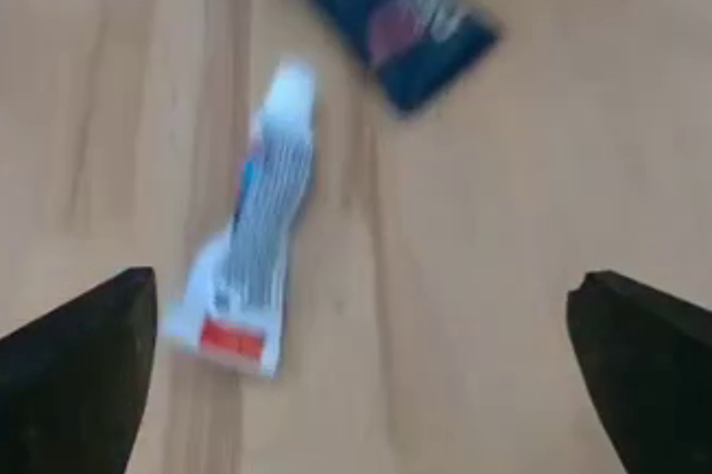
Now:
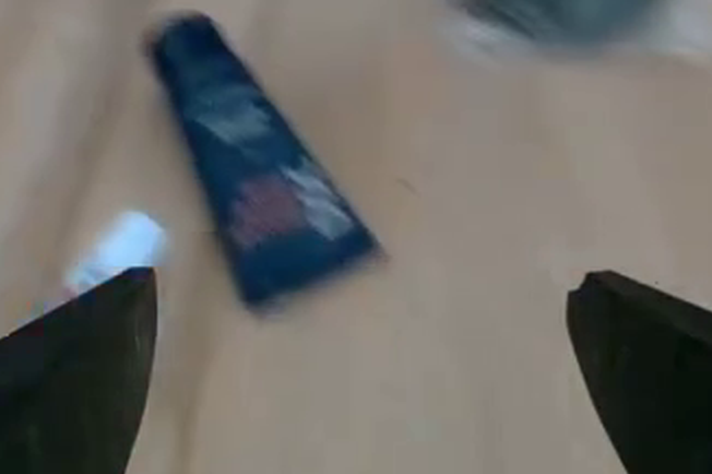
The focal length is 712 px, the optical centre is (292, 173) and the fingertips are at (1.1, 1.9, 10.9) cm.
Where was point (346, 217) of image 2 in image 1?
[457, 21]
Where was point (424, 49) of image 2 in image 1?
out of view
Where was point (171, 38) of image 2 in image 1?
out of view
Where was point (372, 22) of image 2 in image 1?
out of view
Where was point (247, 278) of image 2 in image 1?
[396, 95]
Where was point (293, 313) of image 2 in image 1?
[438, 111]
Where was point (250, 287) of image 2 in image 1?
[400, 101]
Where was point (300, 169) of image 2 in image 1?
out of view
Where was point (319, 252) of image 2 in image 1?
[444, 58]
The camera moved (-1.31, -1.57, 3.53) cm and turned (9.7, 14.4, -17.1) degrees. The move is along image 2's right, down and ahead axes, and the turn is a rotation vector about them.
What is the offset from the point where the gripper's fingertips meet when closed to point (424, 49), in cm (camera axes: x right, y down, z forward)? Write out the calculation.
In image 1: out of view, so can't triangulate
Estimated depth ≈ 28.6 cm
Right of the camera = (x - centre x) * depth / focal length = (424 - 292) * 28.6 / 712 = 5.3 cm
Down from the camera = (y - centre y) * depth / focal length = (49 - 173) * 28.6 / 712 = -5.0 cm
From the fingertips = (right, down, depth) - fingertips = (5.3, -5.0, 28.6) - (1.1, 1.9, 10.9) = (4.2, -6.9, 17.7) cm
Between the fingers? no
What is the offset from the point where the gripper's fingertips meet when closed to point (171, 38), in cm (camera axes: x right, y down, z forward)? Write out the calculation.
In image 1: out of view, so can't triangulate
Estimated depth ≈ 25.4 cm
Right of the camera = (x - centre x) * depth / focal length = (171 - 292) * 25.4 / 712 = -4.3 cm
Down from the camera = (y - centre y) * depth / focal length = (38 - 173) * 25.4 / 712 = -4.8 cm
From the fingertips = (right, down, depth) - fingertips = (-4.3, -4.8, 25.4) - (1.1, 1.9, 10.9) = (-5.4, -6.7, 14.5) cm
Between the fingers? no
